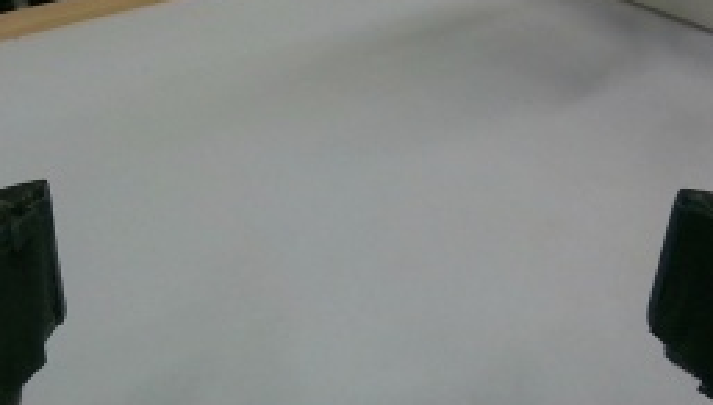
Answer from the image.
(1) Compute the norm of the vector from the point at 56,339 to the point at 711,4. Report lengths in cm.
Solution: 41.4 cm
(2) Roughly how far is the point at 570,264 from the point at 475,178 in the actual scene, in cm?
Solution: 5.7 cm
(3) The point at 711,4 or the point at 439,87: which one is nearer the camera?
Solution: the point at 439,87
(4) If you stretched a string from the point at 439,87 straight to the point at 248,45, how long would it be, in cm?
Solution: 11.9 cm
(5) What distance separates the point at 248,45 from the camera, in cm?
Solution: 36.2 cm
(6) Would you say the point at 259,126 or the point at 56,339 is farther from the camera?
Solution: the point at 259,126
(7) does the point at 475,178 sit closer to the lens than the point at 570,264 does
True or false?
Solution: false
